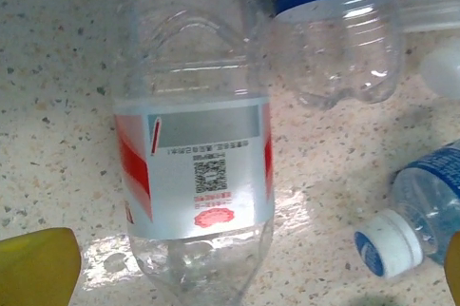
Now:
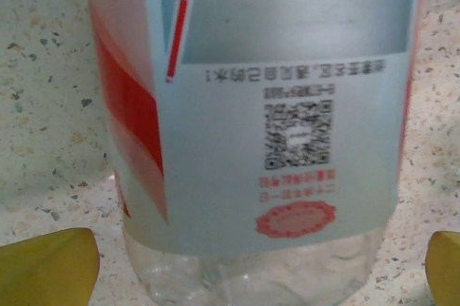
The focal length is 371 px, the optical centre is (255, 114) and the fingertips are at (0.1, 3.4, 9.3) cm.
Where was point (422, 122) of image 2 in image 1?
[324, 175]
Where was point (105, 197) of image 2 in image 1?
[112, 234]
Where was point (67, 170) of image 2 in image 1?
[89, 216]
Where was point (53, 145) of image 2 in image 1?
[82, 200]
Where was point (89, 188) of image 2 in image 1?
[103, 228]
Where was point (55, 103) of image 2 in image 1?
[85, 173]
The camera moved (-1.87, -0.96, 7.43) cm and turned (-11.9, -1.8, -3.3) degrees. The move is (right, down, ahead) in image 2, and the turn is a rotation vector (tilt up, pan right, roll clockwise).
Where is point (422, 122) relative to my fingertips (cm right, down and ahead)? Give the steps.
In image 1: (324, 175)
Lens distortion: small
Without the rotation = (324, 175) rotated by (11.9, 1.8, 3.3) degrees = (334, 102)
Disparity in x = 334 − 422 = -88 px
Pixels from centre = 334 − 255 = 79 px
Depth = (focal length × move right − pixels from centre × move ahead) / disparity = (371 × (-1.87) − 79 × 7.43) / (-88) = (-693.77 − 586.97) / (-88) = -1280.74 / (-88) = 14.6 cm
Right of the camera = (x − centre x) × depth / focal length = (422 − 255) × 14.6 / 371 = 6.6 cm
Down from the camera = (y − centre y) × depth / focal length = (122 − 114) × 14.6 / 371 = 0.3 cm
From the fingertips = (right, down, depth) − fingertips = (6.6, 0.3, 14.6) − (0.1, 3.4, 9.3) = (6.5, -3.1, 5.3) cm
Between the fingers? no
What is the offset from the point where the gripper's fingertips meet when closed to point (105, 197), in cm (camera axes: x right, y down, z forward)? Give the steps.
In image 1: (112, 234)
Lens distortion: small
Without the rotation = (112, 234) rotated by (11.9, 1.8, 3.3) degrees = (127, 145)
Disparity in y = 145 − 197 = -52 px
Pixels from centre = 145 − 114 = 31 px
Depth = (focal length × move down − pixels from centre × move ahead) / disparity = (371 × (-0.96) − 31 × 7.43) / (-52) = (-356.16 − 230.33) / (-52) = -586.49 / (-52) = 11.3 cm
Right of the camera = (x − centre x) × depth / focal length = (105 − 255) × 11.3 / 371 = -4.6 cm
Down from the camera = (y − centre y) × depth / focal length = (197 − 114) × 11.3 / 371 = 2.5 cm
From the fingertips = (right, down, depth) − fingertips = (-4.6, 2.5, 11.3) − (0.1, 3.4, 9.3) = (-4.7, -0.9, 2.0) cm
Between the fingers? no
